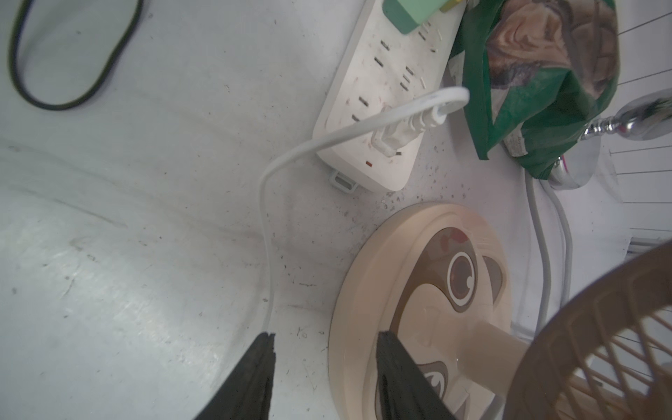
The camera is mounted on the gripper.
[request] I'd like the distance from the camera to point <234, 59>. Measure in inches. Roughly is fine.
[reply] approximately 6 inches
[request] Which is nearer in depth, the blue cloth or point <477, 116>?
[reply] not found
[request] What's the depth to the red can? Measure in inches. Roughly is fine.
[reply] no red can in this image
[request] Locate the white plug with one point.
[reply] <392, 134>
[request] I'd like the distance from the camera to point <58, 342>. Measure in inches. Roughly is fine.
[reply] approximately 4 inches
